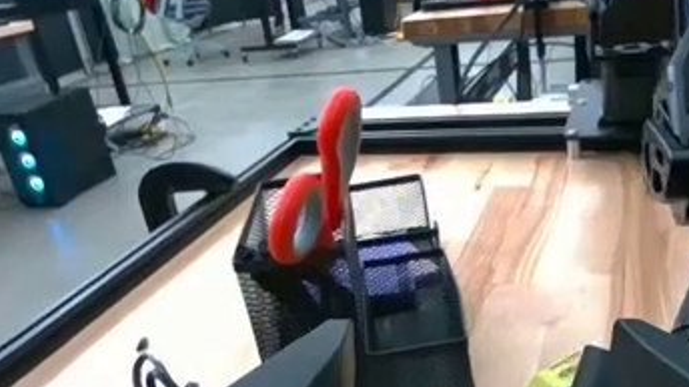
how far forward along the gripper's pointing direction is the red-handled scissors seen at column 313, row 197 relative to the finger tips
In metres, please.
0.164
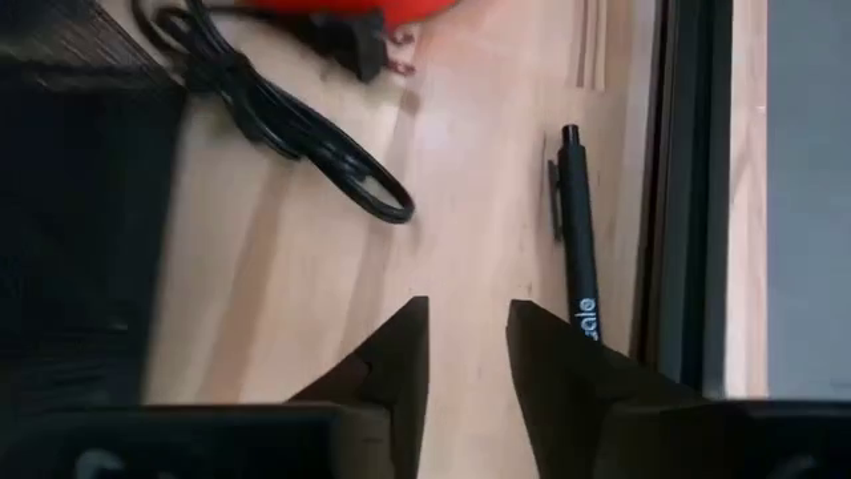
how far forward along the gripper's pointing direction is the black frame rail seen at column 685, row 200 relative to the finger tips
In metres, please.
0.039
